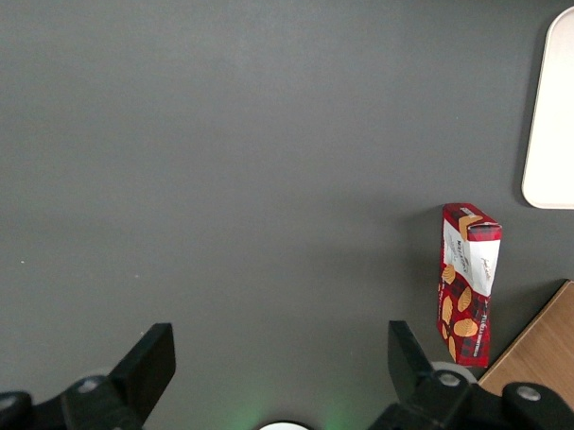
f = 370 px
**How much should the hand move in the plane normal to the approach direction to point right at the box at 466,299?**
Right 23.7 centimetres, down 12.9 centimetres.

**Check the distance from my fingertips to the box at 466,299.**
Roughly 42.0 centimetres.

